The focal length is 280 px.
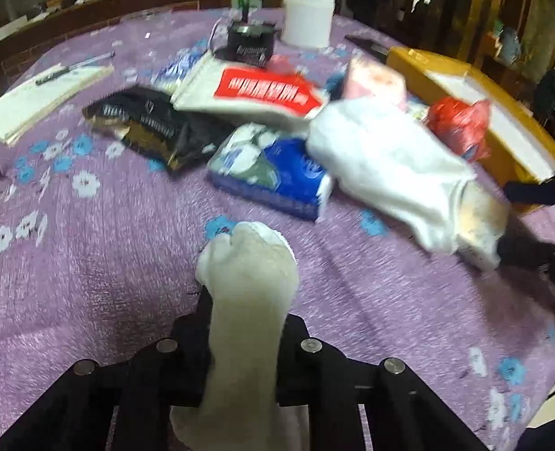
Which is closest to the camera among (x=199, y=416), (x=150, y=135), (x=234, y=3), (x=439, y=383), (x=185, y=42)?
(x=199, y=416)

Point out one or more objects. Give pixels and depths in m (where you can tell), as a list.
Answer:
- black bag (153, 125): 0.181 m
- purple flowered tablecloth (95, 286): 0.122 m
- white sock (246, 268)
- blue tissue pack (274, 170): 0.157 m

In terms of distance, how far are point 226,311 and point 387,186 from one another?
110 millimetres

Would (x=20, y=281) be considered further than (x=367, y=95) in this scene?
No

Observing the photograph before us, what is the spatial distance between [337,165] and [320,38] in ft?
1.145

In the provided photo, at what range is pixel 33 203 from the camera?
14.8 cm

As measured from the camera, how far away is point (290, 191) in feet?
0.501

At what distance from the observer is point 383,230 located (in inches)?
6.55

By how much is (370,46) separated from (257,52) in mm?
306

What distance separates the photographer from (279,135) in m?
0.174

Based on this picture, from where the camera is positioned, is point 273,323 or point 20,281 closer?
point 273,323

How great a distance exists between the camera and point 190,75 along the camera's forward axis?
176 millimetres

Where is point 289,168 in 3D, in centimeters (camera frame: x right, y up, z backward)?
(0.7, 3.3, -15.8)

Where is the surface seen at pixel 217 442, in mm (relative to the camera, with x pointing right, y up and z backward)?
(-15, -65, -62)

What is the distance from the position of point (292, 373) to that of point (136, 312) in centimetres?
8.7

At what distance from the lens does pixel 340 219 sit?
0.554ft

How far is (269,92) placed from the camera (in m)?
0.178

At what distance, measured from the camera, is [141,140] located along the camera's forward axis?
189mm
